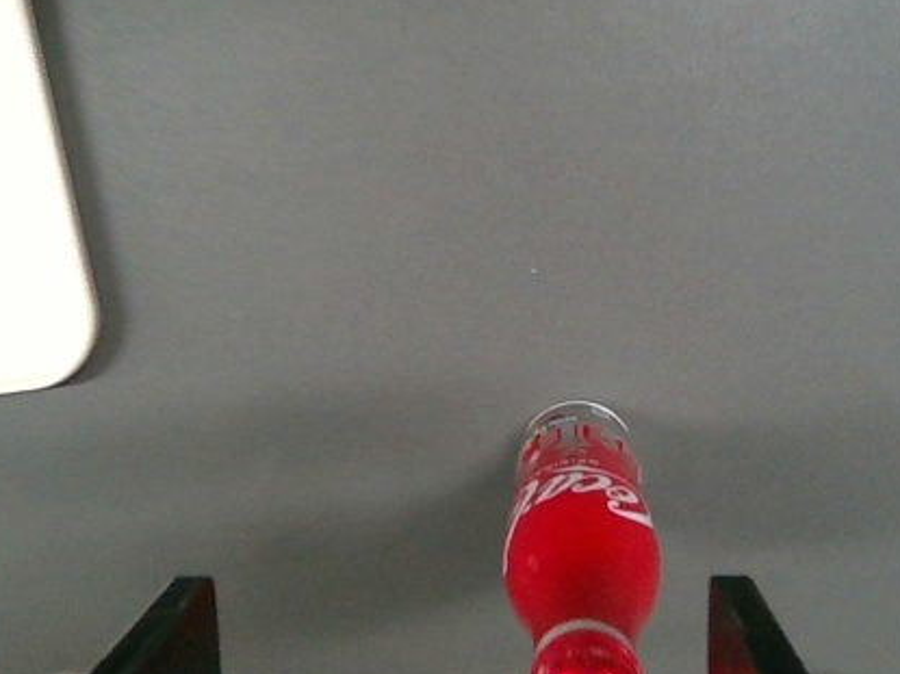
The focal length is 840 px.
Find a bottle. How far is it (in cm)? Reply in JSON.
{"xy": [580, 562], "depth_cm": 23.4}
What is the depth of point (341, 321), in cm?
36.4
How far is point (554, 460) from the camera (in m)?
0.296
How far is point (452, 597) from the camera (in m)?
0.383
